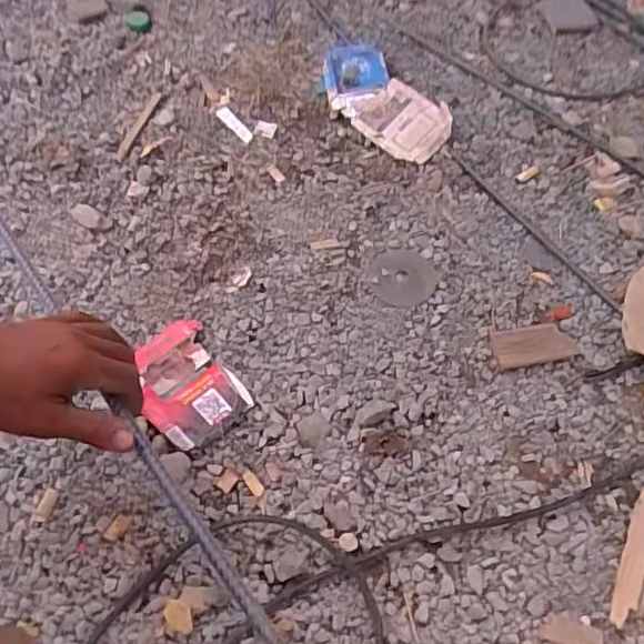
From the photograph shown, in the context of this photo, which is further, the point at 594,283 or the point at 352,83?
the point at 352,83

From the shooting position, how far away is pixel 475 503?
519 mm

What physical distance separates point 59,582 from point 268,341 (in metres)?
0.256

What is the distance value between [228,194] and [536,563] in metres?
0.453

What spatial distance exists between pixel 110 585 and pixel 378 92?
0.598m

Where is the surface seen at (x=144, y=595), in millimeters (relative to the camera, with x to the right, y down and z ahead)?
(-133, 205, 473)

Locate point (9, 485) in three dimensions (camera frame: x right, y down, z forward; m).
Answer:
(-0.250, 0.131, 0.504)

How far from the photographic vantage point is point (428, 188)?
2.303ft

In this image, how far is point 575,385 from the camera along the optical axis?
1.887 ft

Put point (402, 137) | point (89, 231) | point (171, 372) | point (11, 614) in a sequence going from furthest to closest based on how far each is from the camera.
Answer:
point (402, 137) → point (89, 231) → point (171, 372) → point (11, 614)

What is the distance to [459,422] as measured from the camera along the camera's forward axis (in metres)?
0.555

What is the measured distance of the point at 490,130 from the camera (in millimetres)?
746

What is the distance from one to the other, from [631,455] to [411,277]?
0.254 m

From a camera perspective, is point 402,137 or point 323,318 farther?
point 402,137

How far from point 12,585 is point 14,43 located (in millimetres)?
561

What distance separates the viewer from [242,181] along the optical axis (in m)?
0.675

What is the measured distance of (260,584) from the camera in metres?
0.484

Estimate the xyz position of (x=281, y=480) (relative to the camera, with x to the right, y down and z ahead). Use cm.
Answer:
(-3.4, 13.1, 52.2)

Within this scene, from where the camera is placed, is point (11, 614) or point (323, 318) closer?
point (11, 614)

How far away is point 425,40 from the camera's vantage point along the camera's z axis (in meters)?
0.837

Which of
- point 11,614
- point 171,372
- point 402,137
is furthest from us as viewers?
point 402,137

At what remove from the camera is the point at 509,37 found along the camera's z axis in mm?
852

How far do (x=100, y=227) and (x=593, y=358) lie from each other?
1.618 feet
